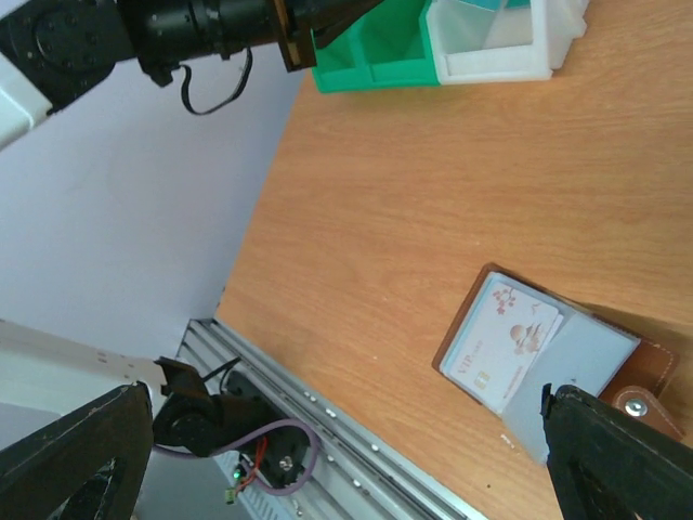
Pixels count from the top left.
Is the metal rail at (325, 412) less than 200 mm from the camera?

no

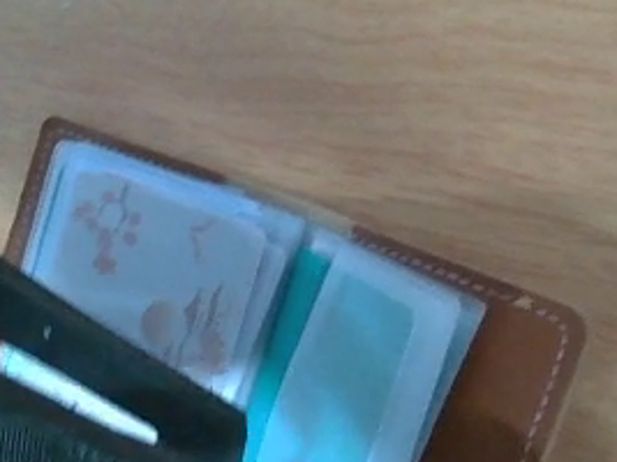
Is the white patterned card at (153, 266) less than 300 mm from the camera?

yes

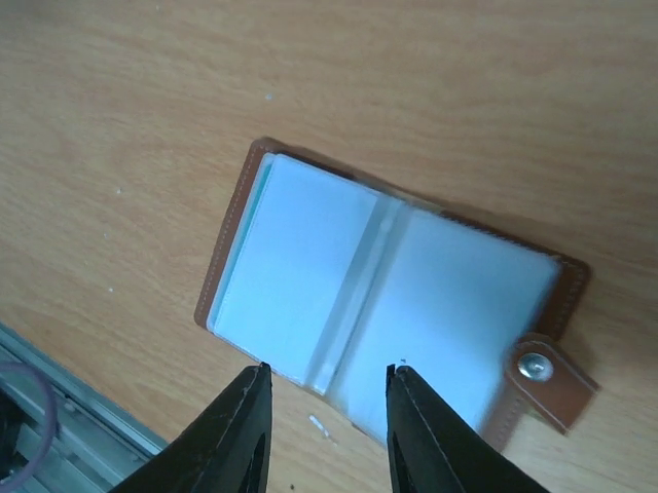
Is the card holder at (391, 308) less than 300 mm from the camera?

yes

